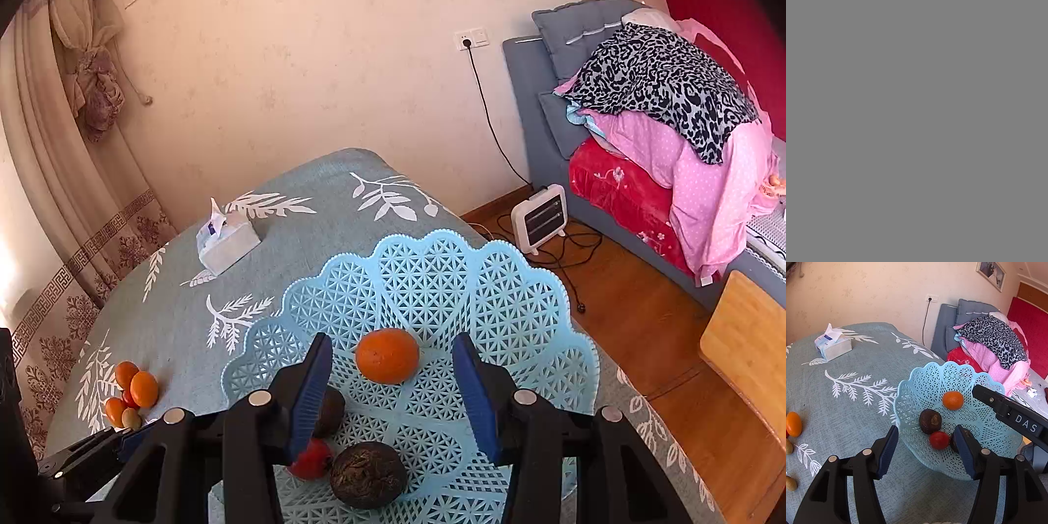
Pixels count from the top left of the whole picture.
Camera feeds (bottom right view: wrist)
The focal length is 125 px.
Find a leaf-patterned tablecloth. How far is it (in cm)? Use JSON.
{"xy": [846, 403], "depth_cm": 19.3}
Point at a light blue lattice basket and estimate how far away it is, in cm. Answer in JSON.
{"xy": [968, 375], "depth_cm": 25.2}
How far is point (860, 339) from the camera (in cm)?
36.2
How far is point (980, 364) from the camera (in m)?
1.21
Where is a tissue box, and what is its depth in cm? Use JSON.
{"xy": [832, 343], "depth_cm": 24.1}
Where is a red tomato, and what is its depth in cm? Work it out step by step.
Pixel: (939, 440)
Endpoints: (929, 442), (949, 438)
Apparent size = sqrt((949 - 929)**2 + (442 - 438)**2) = 20 px
Actual size ~ 2.8 cm
Distance = focal length * actual size / apparent size = 125 * 2.8 / 20 = 17.5 cm
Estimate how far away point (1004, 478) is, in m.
0.14
